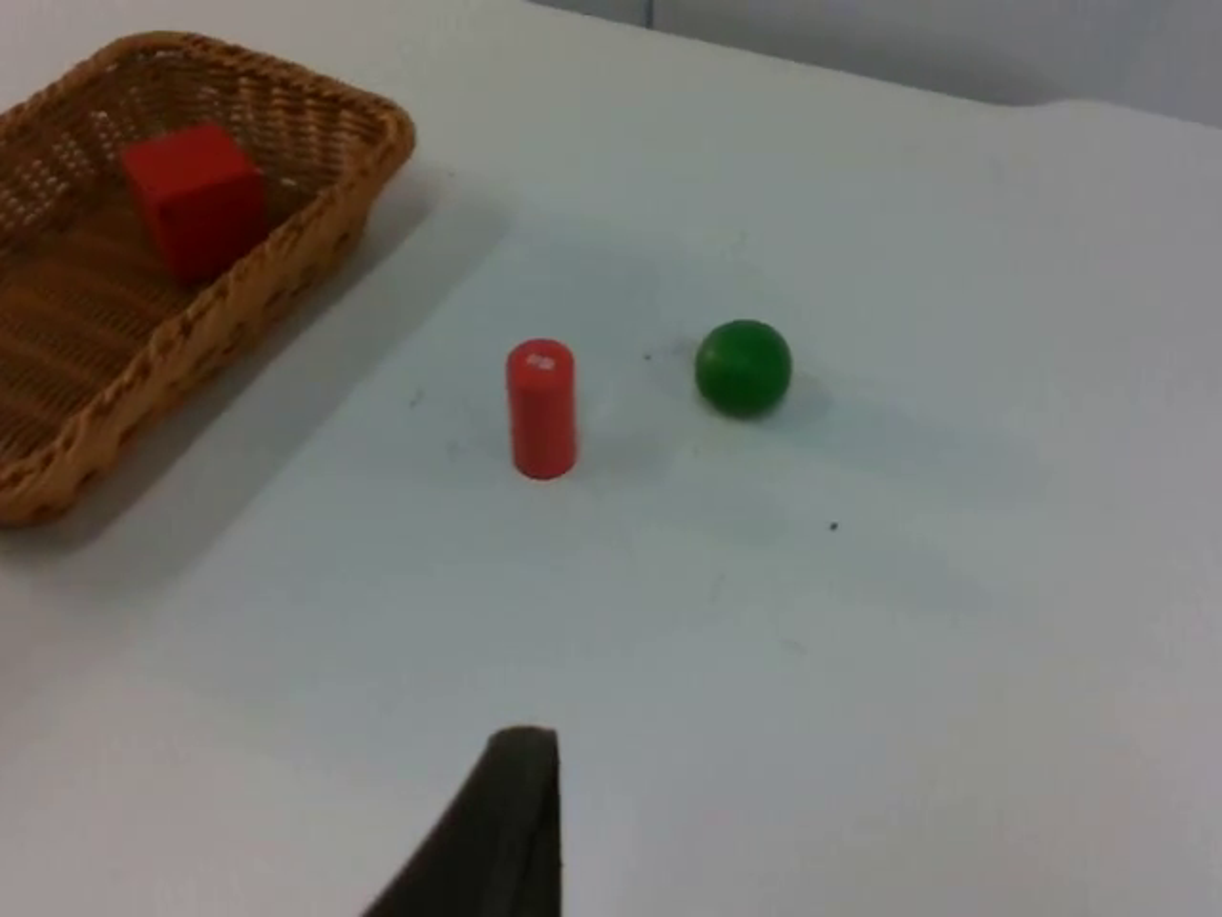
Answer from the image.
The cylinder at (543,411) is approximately 2.8 cm in width.
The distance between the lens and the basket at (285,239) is 52.9 cm.
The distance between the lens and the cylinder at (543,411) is 47.8 cm.
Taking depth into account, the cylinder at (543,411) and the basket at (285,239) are 15.3 cm apart.
